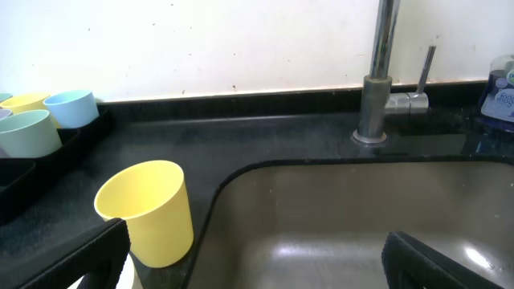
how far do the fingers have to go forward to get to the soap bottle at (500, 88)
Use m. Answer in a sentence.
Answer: The axial distance from the jaws to the soap bottle at (500, 88) is 0.301 metres.
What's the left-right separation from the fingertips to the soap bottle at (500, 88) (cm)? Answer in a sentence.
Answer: Centering the tool tip on the soap bottle at (500, 88) calls for a sideways translation of 31.9 centimetres to the right.
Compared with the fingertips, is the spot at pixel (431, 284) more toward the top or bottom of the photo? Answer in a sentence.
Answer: The spot at pixel (431, 284) is nearer the bottom of the photo than the fingertips.
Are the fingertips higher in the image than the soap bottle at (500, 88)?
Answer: No.
